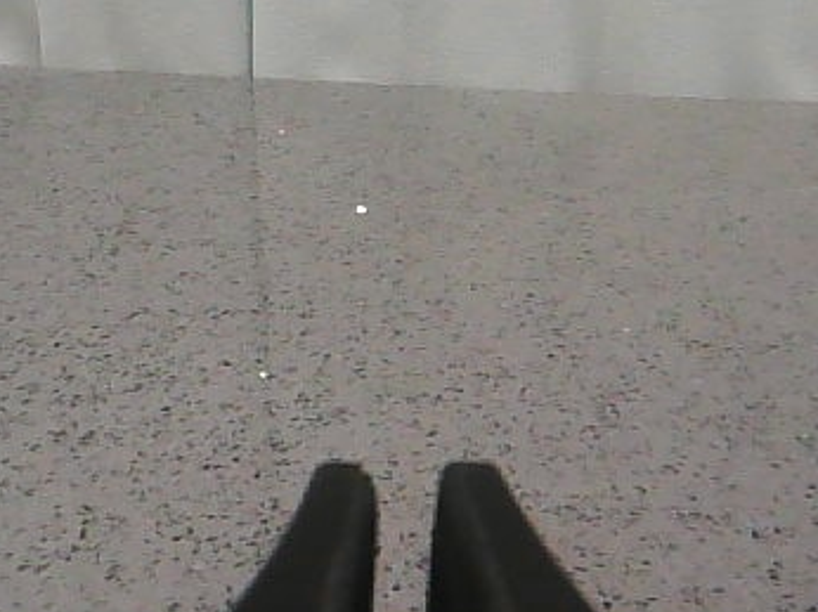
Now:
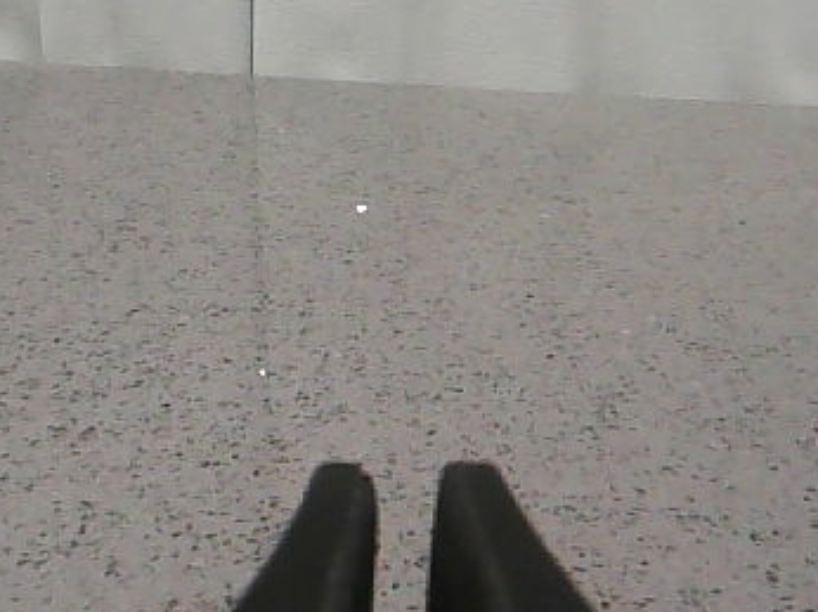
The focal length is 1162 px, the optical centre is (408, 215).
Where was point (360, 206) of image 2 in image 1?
[360, 207]
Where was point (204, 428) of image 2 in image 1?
[205, 431]
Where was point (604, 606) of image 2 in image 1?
[605, 605]
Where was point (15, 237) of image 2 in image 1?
[15, 242]
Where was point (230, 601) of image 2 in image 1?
[231, 604]
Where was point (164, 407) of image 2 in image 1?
[164, 411]
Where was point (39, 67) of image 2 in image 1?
[38, 71]
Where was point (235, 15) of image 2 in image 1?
[233, 17]
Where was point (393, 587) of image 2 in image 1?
[394, 588]
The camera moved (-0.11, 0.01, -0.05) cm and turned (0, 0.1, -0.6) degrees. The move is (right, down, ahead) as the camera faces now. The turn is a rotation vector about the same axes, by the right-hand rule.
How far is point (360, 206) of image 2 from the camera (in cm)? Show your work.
Match in image 1: (360, 207)
Lens distortion: small
With the camera's turn undone = (360, 207) rotated by (0, -0.1, 0.6) degrees = (358, 206)
Parallax in x = 358 - 360 = -2 px, too small to triangulate
Depth ≈ 46.6 cm
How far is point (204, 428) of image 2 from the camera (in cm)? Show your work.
Match in image 1: (205, 431)
Lens distortion: small
With the camera's turn undone = (205, 431) rotated by (0, -0.1, 0.6) degrees = (201, 429)
Parallax in x = 201 - 204 = -3 px, too small to triangulate
Depth ≈ 30.9 cm
